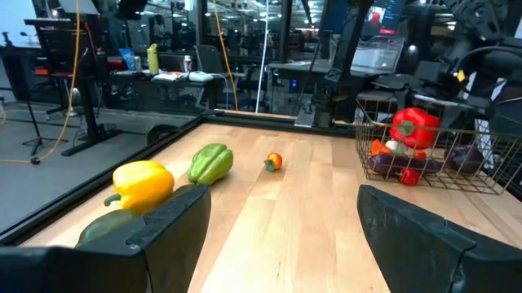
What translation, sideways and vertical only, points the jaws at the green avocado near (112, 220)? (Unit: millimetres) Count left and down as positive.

[188, 128]

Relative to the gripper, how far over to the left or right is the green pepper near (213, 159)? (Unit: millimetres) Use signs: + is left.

100

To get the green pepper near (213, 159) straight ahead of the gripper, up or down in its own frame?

down

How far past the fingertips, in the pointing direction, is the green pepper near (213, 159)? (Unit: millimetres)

334

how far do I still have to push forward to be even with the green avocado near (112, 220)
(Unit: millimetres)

164

